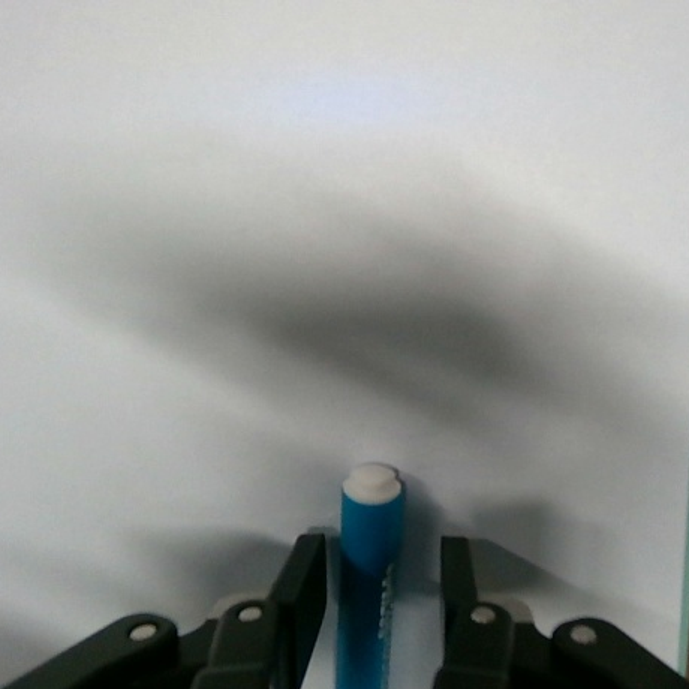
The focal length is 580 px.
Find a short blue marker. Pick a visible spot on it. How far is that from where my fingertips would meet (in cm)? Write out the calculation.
Where the fingertips would meet: at (386, 573), depth ≈ 16.4 cm
Short blue marker: at (370, 586), depth ≈ 14.8 cm
Forward = object depth − fingertip depth = 14.8 − 16.4 = -1.6 cm
Right of the fingertips ≈ -0.3 cm
Down from the fingertips ≈ -0.2 cm
Total distance = √(forward² + right² + down²) = √((-1.6)² + (-0.3)² + (-0.2)²) = 1.6 cm
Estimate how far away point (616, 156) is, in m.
0.141
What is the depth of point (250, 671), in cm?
9.5
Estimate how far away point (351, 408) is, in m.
0.156
